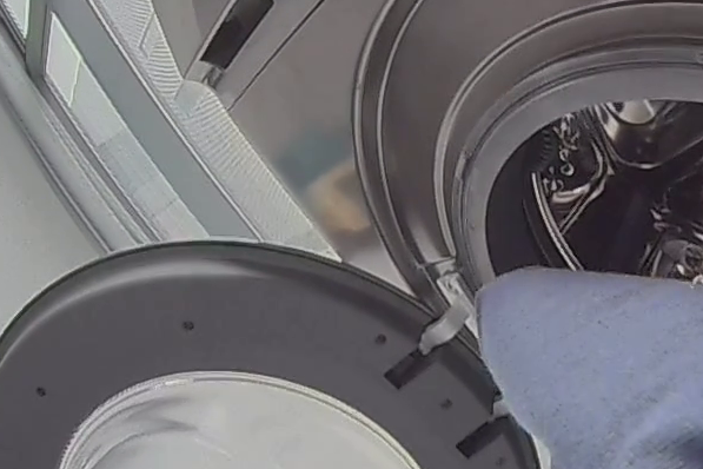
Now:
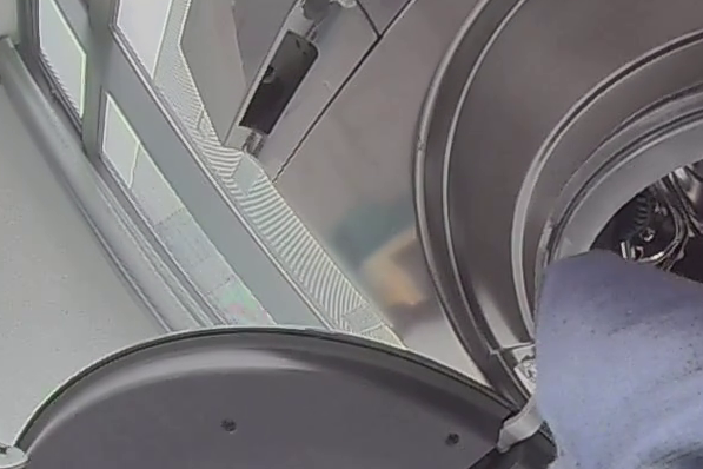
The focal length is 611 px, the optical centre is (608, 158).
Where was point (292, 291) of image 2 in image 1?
[228, 207]
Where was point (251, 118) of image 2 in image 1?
[211, 55]
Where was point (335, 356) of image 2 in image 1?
[282, 266]
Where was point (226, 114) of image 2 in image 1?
[186, 49]
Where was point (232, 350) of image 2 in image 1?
[191, 260]
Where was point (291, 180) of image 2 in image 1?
[244, 111]
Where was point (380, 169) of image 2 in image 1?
[325, 104]
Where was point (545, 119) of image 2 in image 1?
[463, 70]
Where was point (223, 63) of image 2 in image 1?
out of view
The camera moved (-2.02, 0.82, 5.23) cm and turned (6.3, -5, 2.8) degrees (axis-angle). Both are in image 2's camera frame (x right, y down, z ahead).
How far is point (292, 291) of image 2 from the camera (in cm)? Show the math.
Match in image 1: (228, 207)
Lens distortion: too large to triangulate
Estimated depth: about 246.9 cm
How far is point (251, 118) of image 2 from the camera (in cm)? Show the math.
Match in image 1: (211, 55)
Lens distortion: too large to triangulate
Estimated depth: about 33.8 cm
